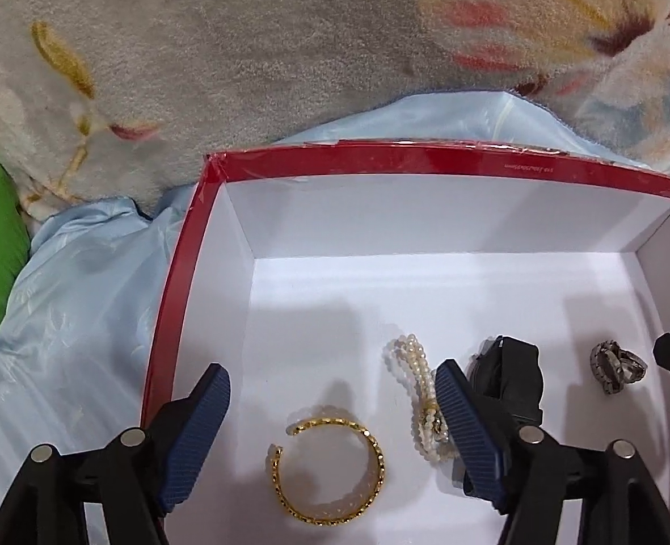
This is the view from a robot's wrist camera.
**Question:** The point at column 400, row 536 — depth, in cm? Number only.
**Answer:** 13.9

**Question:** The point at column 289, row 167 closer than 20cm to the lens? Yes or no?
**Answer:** yes

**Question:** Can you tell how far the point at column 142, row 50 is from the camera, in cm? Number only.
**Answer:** 15.1

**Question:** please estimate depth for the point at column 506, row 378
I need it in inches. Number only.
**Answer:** 6.2

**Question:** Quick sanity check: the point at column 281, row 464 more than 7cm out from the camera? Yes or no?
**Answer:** yes

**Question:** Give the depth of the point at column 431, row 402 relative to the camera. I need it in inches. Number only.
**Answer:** 6.7

